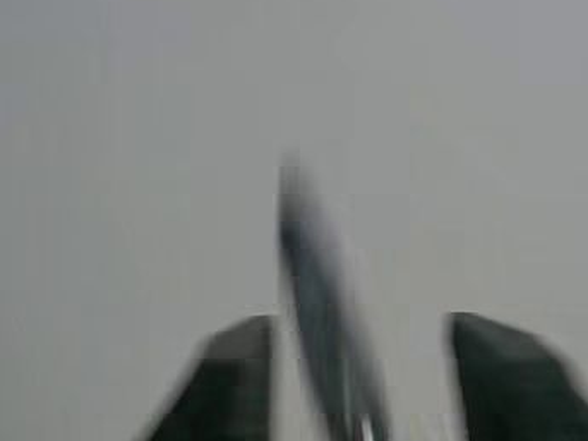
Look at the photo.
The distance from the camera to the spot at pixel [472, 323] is 9.0 cm.
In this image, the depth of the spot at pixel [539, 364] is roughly 7.9 cm.
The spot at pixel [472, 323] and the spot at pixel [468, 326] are 0.1 cm apart.
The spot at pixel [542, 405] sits 7.2 cm from the camera.
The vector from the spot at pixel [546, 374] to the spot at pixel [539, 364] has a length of 0.2 cm.
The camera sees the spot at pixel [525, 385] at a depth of 7.5 cm.
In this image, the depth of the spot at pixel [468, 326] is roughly 8.9 cm.
